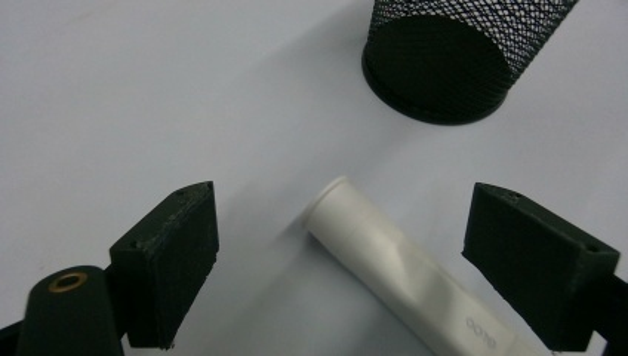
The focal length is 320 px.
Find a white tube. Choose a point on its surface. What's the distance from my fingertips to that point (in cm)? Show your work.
Where the fingertips would meet: at (341, 199), depth ≈ 11.4 cm
White tube: at (400, 267), depth ≈ 10.8 cm
Ahead = object depth − fingertip depth = 10.8 − 11.4 = -0.6 cm
Right of the fingertips ≈ 2.0 cm
Down from the fingertips ≈ 2.3 cm
Total distance = √(ahead² + right² + down²) = √((-0.6)² + 2.0² + 2.3²) = 3.1 cm
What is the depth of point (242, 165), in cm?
15.2
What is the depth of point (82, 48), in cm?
19.1
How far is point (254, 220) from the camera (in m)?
0.14
